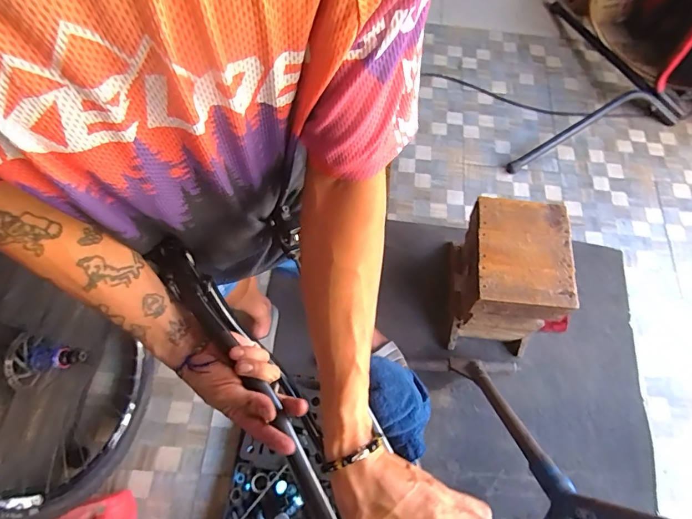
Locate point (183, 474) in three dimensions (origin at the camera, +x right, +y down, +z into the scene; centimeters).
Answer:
(-49.4, 65.7, 132.0)

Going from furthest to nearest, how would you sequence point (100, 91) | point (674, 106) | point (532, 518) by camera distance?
point (674, 106), point (532, 518), point (100, 91)

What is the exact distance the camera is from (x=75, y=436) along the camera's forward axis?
1263 mm

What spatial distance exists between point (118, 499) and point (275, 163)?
1.232 metres

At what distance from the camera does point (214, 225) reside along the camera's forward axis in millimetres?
472

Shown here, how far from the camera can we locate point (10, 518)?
0.912 m

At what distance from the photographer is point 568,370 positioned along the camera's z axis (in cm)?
139.3

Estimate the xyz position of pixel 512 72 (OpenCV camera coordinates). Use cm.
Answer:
(80.2, -89.8, 197.0)

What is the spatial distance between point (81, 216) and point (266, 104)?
0.650ft

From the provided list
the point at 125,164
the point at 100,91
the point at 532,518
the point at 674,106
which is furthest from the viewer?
the point at 674,106

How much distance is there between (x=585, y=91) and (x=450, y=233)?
3.443 feet

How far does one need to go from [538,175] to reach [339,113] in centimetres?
165.6

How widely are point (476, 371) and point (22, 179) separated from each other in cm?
124.1

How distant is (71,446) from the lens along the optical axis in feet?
4.072

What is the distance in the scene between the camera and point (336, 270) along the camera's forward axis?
0.388m

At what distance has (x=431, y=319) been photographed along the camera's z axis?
1.488 m

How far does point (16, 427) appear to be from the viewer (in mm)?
1135

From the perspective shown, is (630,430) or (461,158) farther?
(461,158)

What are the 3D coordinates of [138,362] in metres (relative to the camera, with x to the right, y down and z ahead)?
(-0.661, 0.329, 1.390)

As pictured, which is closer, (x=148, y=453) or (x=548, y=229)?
(x=548, y=229)

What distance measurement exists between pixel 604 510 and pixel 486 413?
77.4 cm

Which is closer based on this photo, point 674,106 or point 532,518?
point 532,518

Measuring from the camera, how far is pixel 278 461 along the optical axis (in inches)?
49.74
